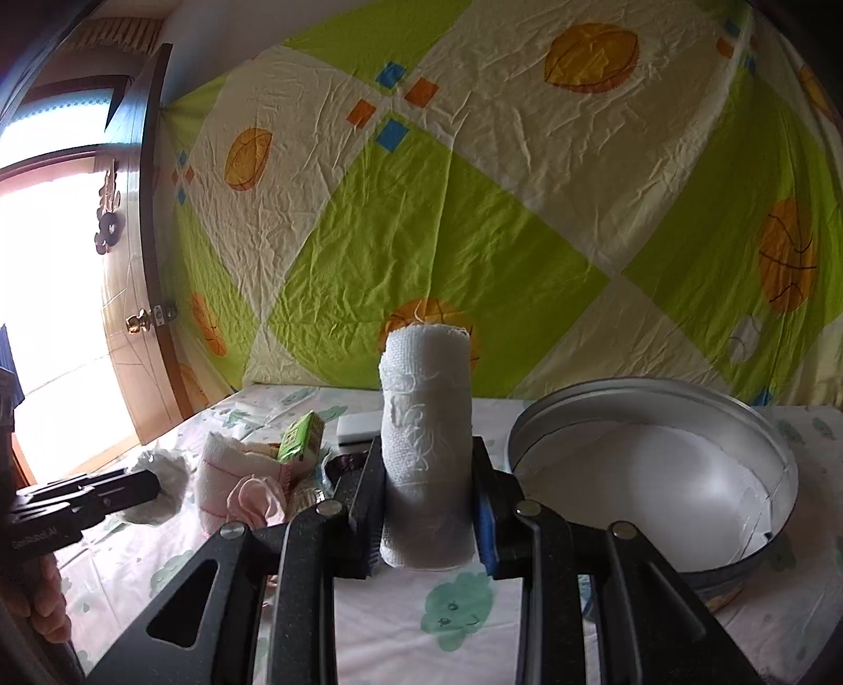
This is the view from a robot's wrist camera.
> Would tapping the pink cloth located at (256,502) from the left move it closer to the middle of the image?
Yes.
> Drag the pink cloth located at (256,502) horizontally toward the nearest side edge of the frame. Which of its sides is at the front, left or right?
Left.
